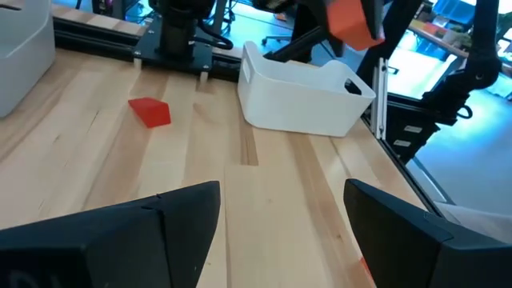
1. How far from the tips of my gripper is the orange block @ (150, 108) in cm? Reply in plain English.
27.0cm from the fingertips.
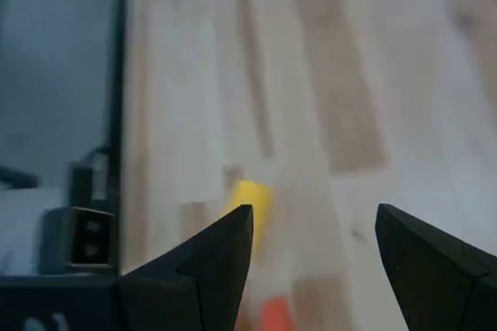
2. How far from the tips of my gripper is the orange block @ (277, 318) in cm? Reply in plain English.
11.1cm from the fingertips.
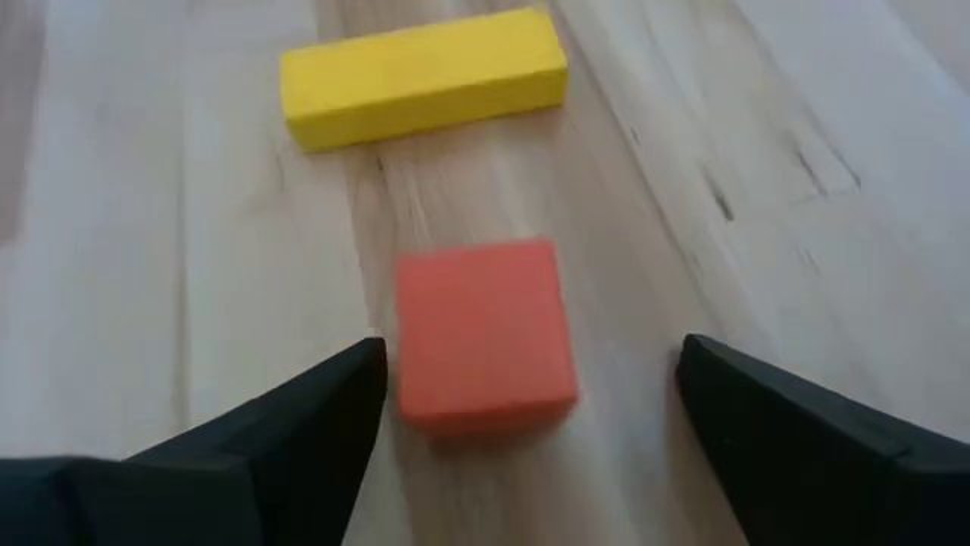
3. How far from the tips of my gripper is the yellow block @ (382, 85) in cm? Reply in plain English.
8.0cm from the fingertips.
